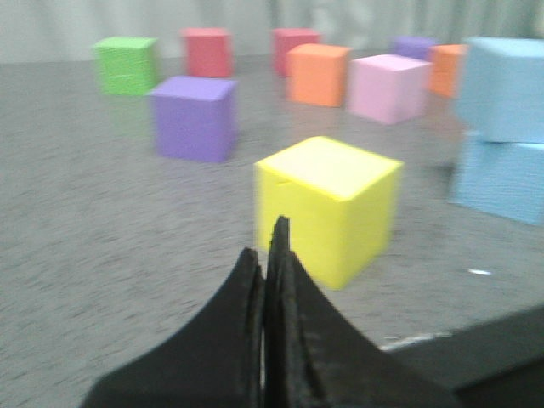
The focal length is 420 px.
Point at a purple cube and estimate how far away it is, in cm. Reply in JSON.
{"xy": [193, 108], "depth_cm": 34.8}
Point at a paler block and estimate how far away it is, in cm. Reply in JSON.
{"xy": [335, 189], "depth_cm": 21.6}
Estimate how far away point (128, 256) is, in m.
0.26
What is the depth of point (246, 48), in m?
0.76
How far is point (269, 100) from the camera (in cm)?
53.5
